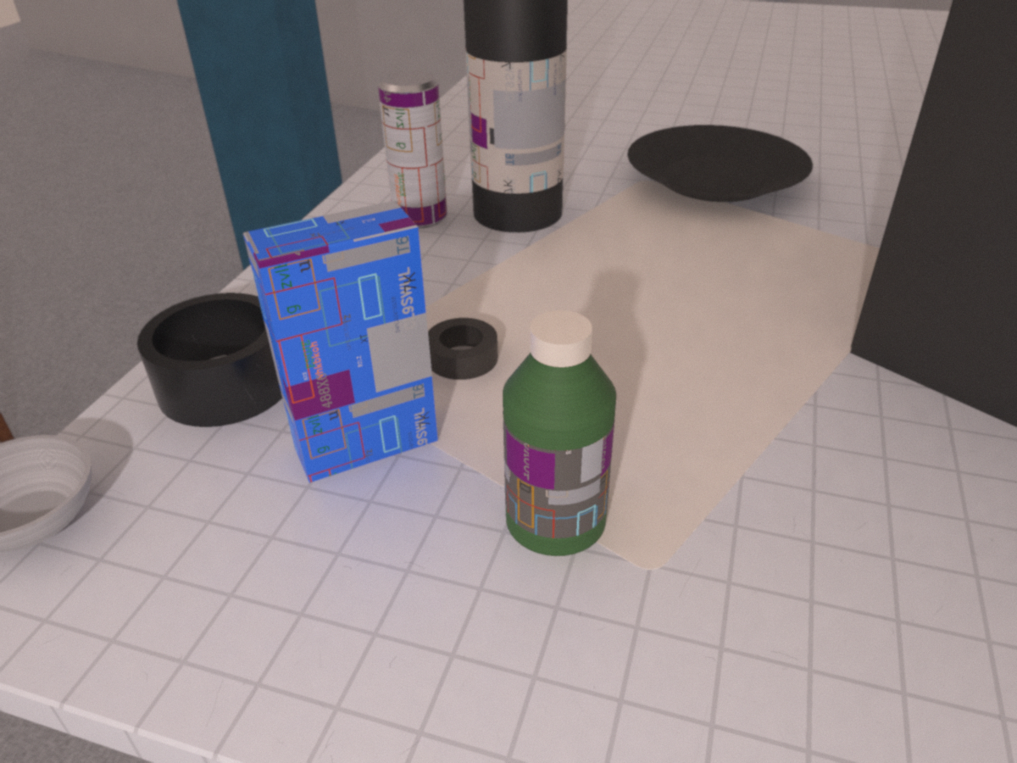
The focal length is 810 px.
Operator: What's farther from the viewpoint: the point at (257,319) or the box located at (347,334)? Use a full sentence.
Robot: When the point at (257,319) and the box located at (347,334) are compared by camera distance, the farther is the point at (257,319).
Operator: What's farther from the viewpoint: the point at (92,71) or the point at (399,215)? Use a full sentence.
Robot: When the point at (92,71) and the point at (399,215) are compared by camera distance, the farther is the point at (92,71).
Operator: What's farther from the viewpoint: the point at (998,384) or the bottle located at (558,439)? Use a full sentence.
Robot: When the point at (998,384) and the bottle located at (558,439) are compared by camera distance, the farther is the point at (998,384).
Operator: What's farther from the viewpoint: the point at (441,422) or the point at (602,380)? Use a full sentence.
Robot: When the point at (441,422) and the point at (602,380) are compared by camera distance, the farther is the point at (441,422).
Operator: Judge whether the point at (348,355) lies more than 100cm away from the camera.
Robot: no
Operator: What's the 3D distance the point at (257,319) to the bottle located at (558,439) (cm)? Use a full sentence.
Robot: A string stretched from the point at (257,319) to the bottle located at (558,439) would measure 28.8cm.
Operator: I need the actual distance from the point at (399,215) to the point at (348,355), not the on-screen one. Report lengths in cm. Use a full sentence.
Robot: The real-world distance between the point at (399,215) and the point at (348,355) is approximately 8.4cm.
